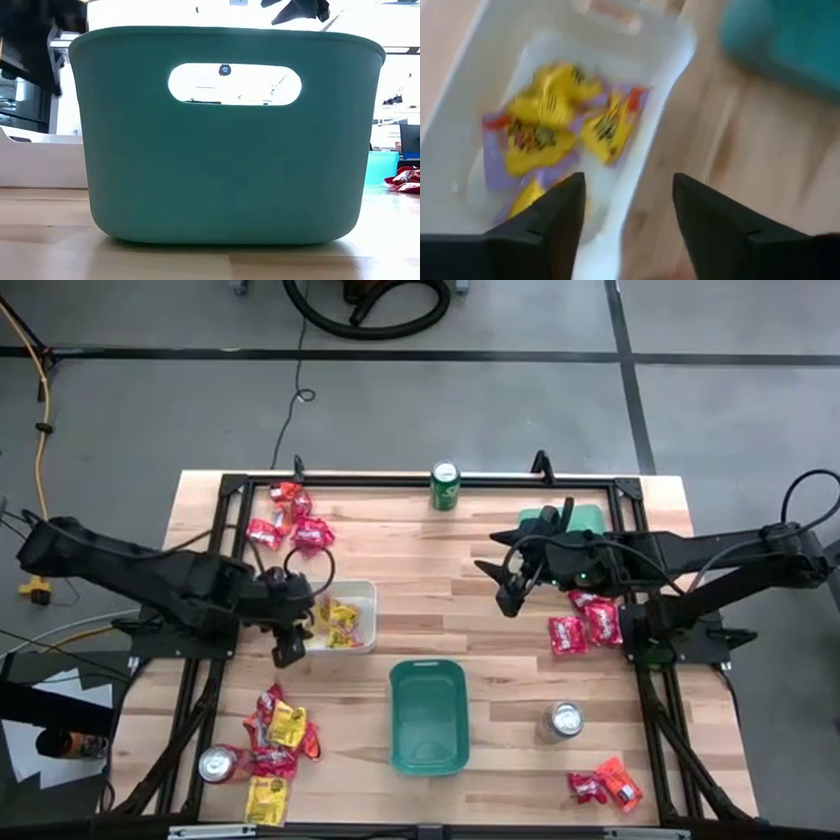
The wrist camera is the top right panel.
lateral correction for the white tray at pixel (436, 168)	left
